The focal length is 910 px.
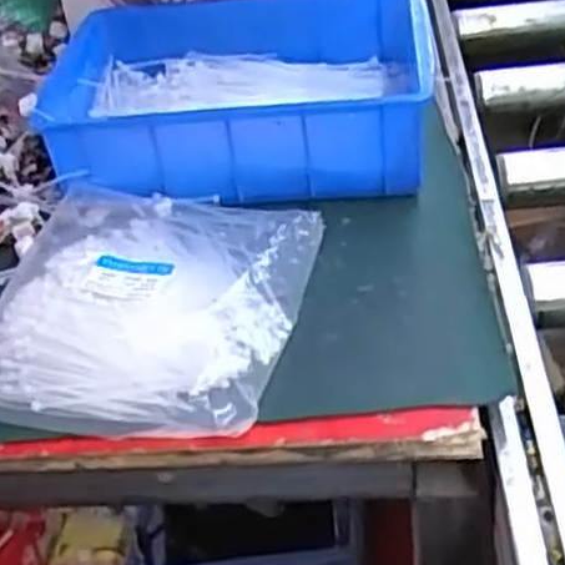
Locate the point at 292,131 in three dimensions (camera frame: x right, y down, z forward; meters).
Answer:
(0.007, -0.106, 0.634)

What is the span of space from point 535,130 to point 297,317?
43.1cm

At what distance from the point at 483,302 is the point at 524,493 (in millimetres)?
136

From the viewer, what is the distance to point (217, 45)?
2.607 ft

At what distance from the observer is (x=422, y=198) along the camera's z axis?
667mm

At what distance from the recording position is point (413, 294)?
60.1cm

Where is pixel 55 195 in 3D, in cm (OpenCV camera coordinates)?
(-17.0, -6.5, 67.9)

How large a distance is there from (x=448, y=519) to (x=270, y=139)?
0.277 meters

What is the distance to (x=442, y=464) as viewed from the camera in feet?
1.746

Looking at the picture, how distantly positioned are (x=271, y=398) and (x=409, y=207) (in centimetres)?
20.5

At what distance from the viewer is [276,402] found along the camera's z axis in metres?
0.536

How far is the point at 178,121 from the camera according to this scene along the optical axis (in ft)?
2.034

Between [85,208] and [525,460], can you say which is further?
[85,208]

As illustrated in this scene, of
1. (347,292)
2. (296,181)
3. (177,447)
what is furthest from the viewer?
(296,181)

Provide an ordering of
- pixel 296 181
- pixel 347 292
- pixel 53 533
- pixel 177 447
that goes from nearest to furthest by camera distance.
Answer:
pixel 177 447 < pixel 347 292 < pixel 296 181 < pixel 53 533

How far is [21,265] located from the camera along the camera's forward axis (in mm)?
656

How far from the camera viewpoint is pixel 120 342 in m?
0.554

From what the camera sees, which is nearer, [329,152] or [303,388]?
[303,388]

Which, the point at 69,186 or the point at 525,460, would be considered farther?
the point at 69,186

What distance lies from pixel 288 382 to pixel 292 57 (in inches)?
14.35

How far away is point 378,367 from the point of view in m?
0.545

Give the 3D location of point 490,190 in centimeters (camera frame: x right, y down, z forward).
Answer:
(16.3, -7.2, 71.2)

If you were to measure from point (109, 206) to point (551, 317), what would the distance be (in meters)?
0.332
